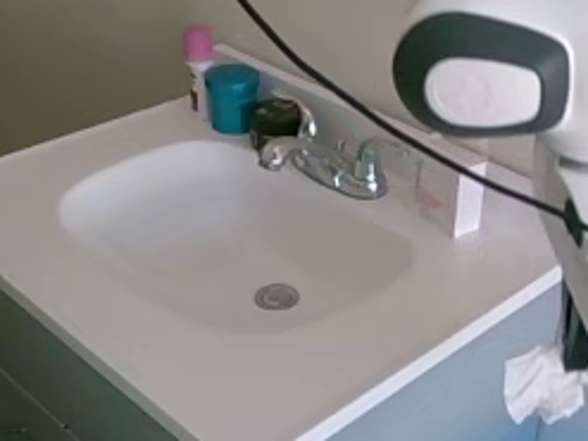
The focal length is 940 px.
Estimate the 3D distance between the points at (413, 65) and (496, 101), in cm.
5.6
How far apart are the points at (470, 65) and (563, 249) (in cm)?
19.3
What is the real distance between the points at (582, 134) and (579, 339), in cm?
19.3
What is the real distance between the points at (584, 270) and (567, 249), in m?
0.042
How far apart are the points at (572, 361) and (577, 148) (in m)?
0.210
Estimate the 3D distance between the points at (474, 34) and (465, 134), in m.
0.067
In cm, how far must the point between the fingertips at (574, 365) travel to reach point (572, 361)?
1.9
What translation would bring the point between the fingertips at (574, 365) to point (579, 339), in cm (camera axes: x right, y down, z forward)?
-0.4, -2.3, -3.8
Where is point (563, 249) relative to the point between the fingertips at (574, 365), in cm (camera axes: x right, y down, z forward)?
-2.3, -9.2, -6.8
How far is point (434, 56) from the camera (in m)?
0.561
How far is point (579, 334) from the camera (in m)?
0.723
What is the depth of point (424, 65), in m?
0.567
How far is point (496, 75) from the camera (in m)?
0.558
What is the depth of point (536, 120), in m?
0.572
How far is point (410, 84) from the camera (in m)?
0.582
